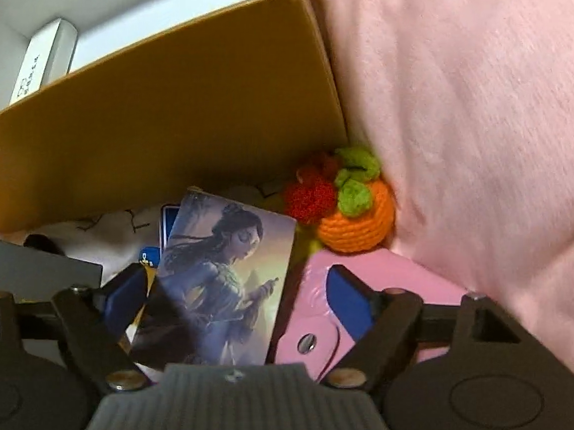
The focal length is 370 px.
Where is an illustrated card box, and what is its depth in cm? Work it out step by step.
Position in the image: (212, 273)
Edges: (157, 274), (277, 309)
Apparent size = sqrt((277 - 157)^2 + (309 - 274)^2) = 125 px
True size: about 5.1 cm
Distance from the camera = focal length * true size / apparent size = 370 * 5.1 / 125 = 15.1 cm
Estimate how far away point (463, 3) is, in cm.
10.5
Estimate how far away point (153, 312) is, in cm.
13.7
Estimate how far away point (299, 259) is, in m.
0.17
